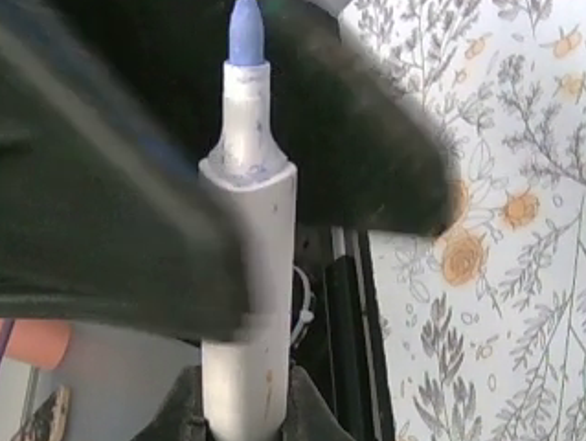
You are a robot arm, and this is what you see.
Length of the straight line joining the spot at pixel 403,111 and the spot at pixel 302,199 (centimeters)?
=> Roughly 2.3 cm.
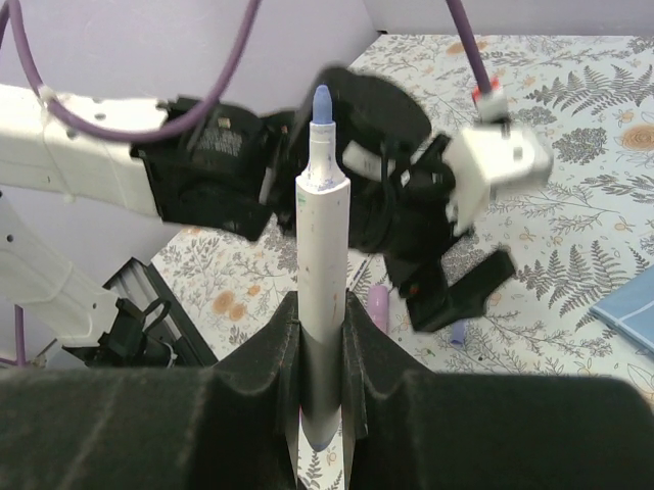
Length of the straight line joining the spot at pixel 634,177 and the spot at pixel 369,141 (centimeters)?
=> Roughly 36.9 cm.
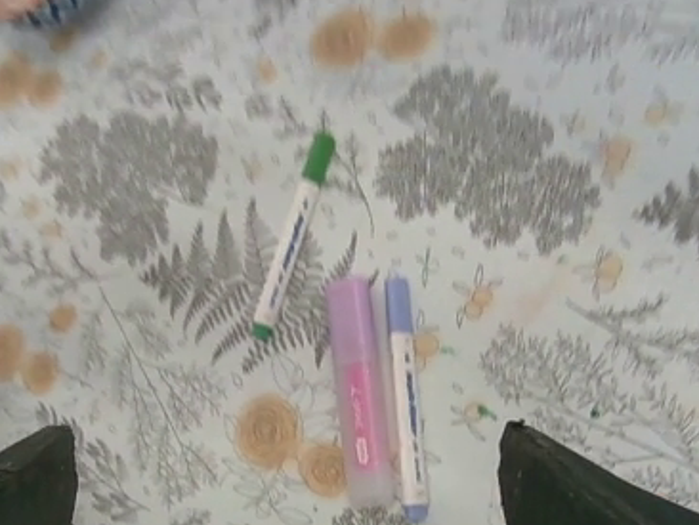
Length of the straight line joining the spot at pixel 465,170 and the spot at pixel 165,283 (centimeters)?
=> Roughly 19.1 cm.
